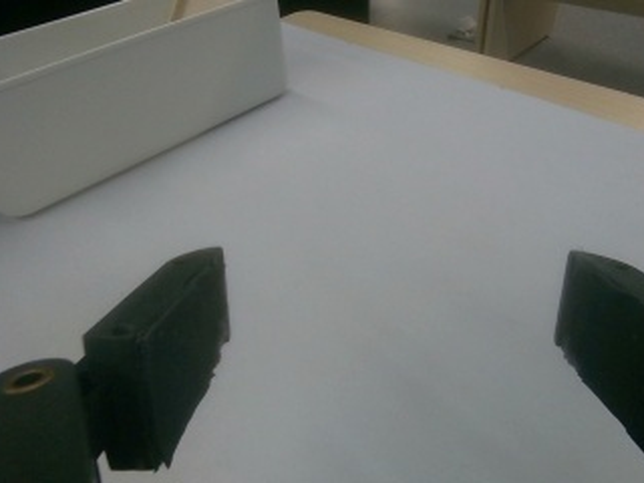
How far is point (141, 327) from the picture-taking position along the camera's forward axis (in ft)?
0.223

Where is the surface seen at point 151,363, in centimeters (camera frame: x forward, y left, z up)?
(6.8, 2.6, -1.8)

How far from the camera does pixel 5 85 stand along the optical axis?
0.284m

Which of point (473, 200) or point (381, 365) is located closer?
point (381, 365)

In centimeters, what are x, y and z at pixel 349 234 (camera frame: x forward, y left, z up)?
(28.4, -1.8, 0.5)

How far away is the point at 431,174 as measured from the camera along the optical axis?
0.316 metres

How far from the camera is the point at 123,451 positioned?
7.0 centimetres

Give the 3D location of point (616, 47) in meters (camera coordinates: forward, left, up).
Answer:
(1.803, -1.280, 0.845)

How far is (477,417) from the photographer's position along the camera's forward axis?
0.631 feet

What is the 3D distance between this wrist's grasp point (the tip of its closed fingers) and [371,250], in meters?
0.161

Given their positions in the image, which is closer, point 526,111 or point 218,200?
point 218,200

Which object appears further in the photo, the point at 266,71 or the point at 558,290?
the point at 266,71

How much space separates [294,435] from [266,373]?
0.117 ft

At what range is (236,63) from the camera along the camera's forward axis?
37.2 centimetres

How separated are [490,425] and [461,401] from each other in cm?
1.6

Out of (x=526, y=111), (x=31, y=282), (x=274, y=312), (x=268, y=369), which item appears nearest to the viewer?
(x=268, y=369)

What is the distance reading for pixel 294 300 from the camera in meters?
0.253

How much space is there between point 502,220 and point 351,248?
0.099m

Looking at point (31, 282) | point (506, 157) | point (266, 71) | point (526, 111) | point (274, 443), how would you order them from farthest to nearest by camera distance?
1. point (266, 71)
2. point (526, 111)
3. point (506, 157)
4. point (31, 282)
5. point (274, 443)

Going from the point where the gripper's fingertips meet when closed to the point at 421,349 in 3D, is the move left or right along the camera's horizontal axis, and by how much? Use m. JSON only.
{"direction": "right", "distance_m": 0.035}

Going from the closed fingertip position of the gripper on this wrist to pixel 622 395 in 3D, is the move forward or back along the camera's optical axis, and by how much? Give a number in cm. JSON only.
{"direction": "back", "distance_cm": 3.7}

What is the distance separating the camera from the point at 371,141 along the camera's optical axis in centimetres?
35.3

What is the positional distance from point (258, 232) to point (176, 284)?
215mm

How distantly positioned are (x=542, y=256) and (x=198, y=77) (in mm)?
290

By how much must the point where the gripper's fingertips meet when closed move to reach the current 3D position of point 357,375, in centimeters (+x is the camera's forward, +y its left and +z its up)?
(10.4, -0.1, -5.8)

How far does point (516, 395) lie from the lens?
0.643ft

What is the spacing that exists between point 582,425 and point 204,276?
18.3 centimetres
